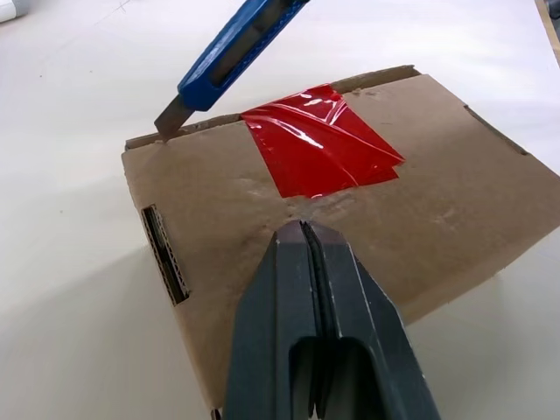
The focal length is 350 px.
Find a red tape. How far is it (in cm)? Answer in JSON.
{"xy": [319, 150], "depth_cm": 12.7}
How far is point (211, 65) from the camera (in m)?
0.105
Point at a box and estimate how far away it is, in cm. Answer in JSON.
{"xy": [471, 200], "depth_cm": 11.5}
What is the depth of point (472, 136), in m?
0.134
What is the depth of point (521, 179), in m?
0.121
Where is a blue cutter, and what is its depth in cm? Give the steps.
Pixel: (259, 19)
Opposite edges: (209, 45), (240, 73)
Size in the image = √((240 − 209)² + (73 − 45)²) = 42 px
Real size ≈ 1.3 cm
Depth = focal length × real size ÷ size in the image = 350 × 1.3 ÷ 42 = 10.8 cm
